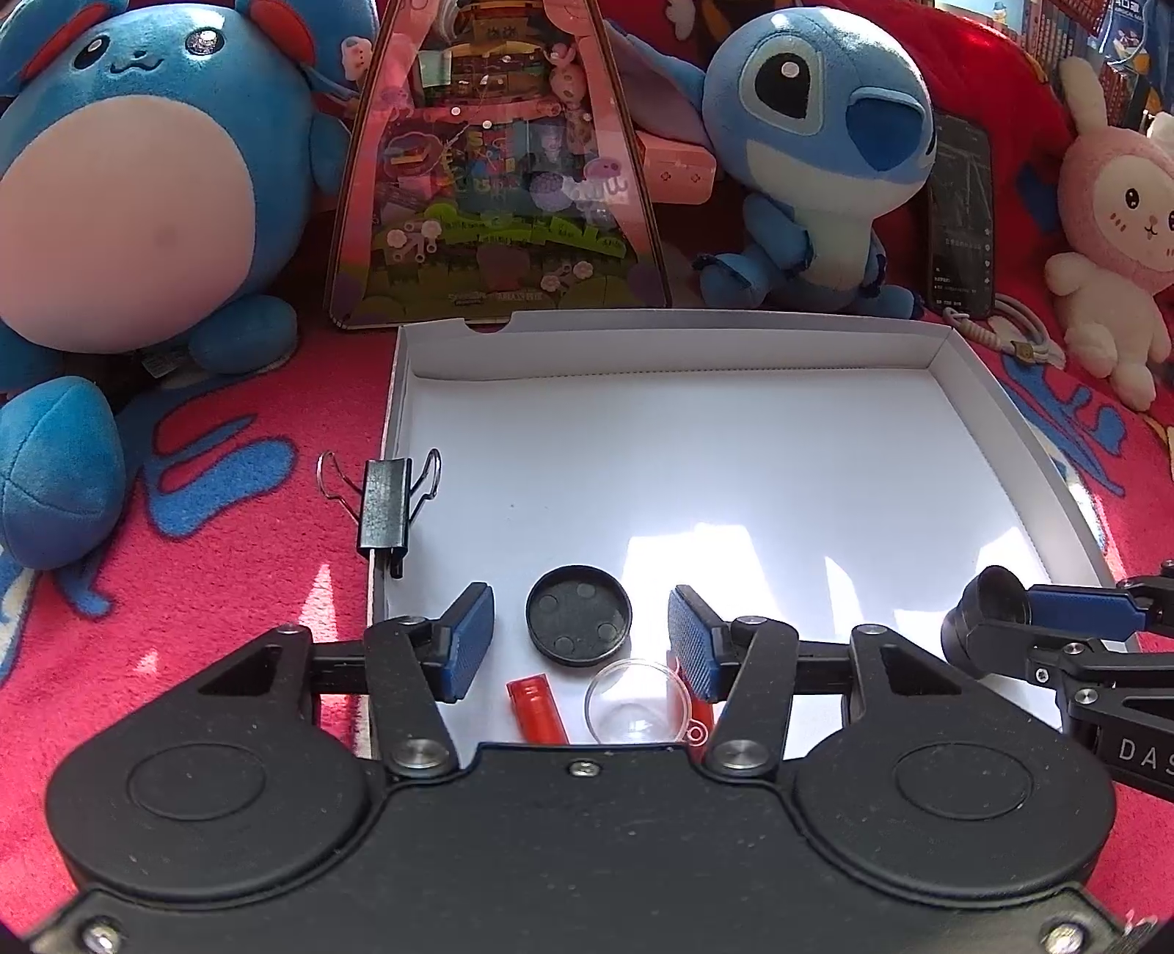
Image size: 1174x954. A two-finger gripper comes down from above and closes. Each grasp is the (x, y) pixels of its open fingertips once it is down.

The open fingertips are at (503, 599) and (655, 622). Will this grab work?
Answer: Yes

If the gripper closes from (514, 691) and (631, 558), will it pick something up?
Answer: No

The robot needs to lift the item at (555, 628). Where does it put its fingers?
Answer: [[493, 603], [662, 635]]

